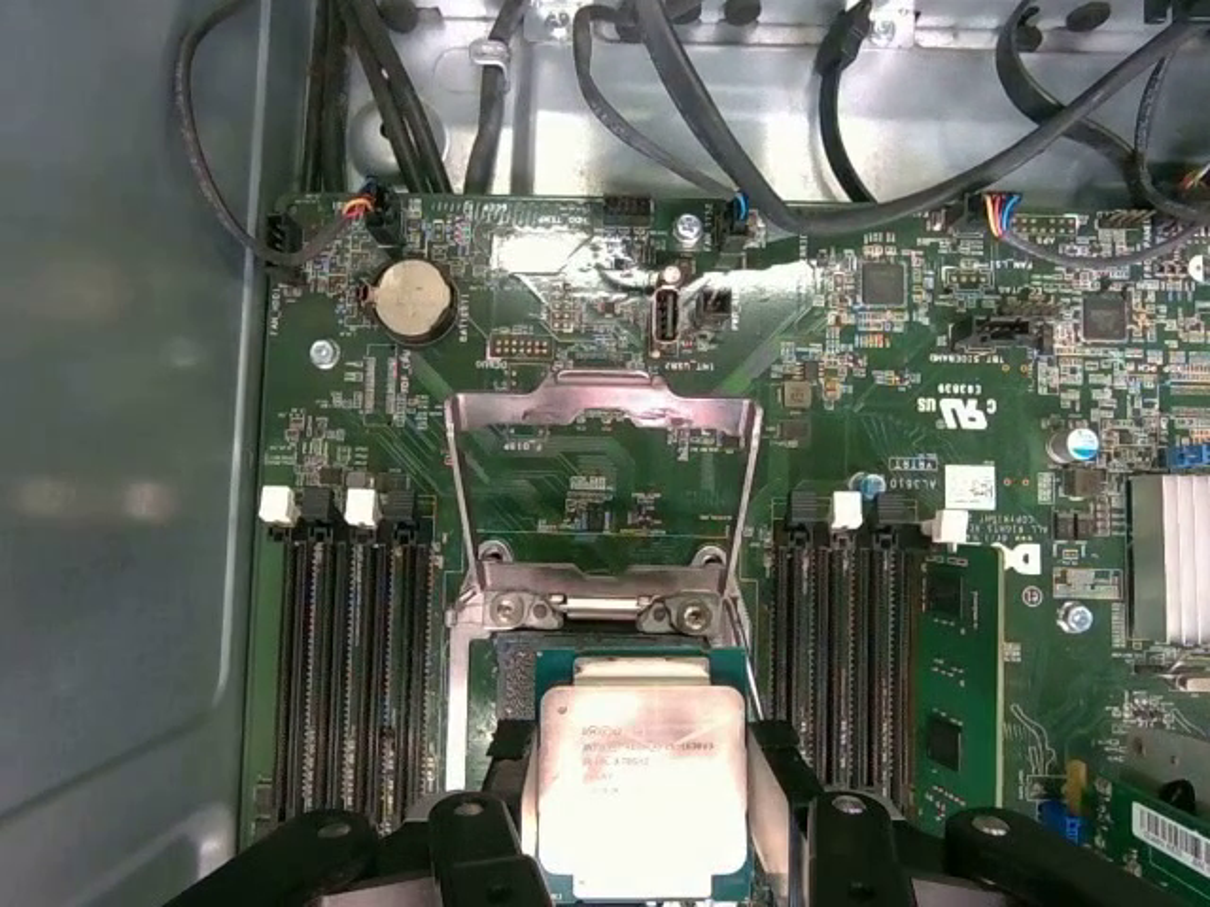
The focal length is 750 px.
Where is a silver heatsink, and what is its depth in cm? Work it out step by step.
Pixel: (1169, 505)
Edges: (1170, 477), (1170, 643)
Apparent span = 643 - 477 = 166 px
True span: about 4.0 cm
Distance = focal length * true span / apparent span = 750 * 4.0 / 166 = 18.1 cm
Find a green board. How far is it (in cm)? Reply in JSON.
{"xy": [838, 331], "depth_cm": 19.5}
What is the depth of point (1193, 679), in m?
0.19
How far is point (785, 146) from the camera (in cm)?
21.2
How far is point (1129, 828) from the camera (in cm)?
15.9
